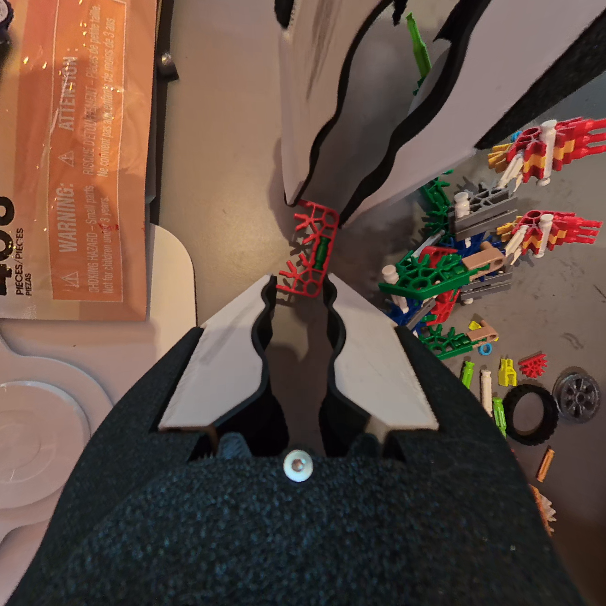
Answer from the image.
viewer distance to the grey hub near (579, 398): 7.9 in.
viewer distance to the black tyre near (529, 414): 7.7 in.
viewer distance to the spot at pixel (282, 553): 1.6 in.
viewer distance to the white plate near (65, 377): 5.2 in.
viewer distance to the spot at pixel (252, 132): 6.2 in.
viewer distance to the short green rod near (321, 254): 5.3 in.
